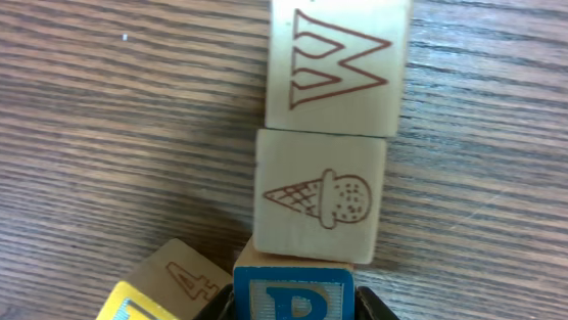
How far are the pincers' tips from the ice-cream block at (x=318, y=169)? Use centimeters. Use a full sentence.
The straight-line distance between the gripper tips and the ice-cream block at (x=318, y=169) is 4.3 cm.
